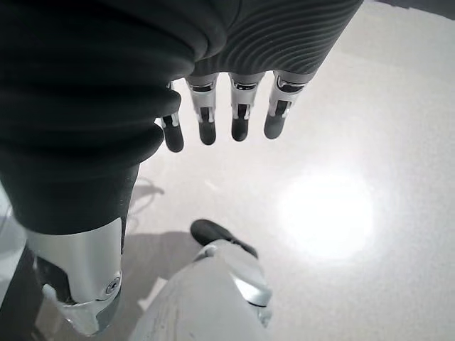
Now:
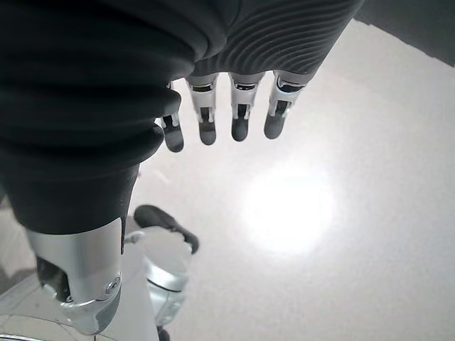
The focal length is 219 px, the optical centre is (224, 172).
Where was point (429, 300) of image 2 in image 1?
out of view
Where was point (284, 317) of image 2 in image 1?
[360, 330]
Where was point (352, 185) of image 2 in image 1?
[418, 179]
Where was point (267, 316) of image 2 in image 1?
[341, 330]
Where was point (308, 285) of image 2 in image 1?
[384, 293]
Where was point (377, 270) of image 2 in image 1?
out of view
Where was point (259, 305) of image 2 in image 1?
[330, 319]
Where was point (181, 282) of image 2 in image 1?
[266, 297]
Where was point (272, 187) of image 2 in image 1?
[328, 190]
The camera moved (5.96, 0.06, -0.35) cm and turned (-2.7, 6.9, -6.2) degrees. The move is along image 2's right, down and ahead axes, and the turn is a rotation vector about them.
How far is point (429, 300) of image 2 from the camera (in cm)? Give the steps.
In image 1: out of view, so can't triangulate
Depth by eye ≈ 63.6 cm
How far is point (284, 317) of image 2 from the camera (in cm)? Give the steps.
In image 1: (360, 330)
Lens distortion: small
Without the rotation = (360, 330) rotated by (2.7, -6.9, 6.2) degrees = (307, 317)
Parallax in x = 307 - 284 = 23 px
Pixels from centre = 307 - 224 = 83 px
Depth = (focal length × move right - pixels from centre × move ahead) / parallax = (219 × 5.96 - 83 × (-0.35)) / 23 = (1305.24 - (-29.05)) / 23 = 1334.29 / 23 = 58.0 cm
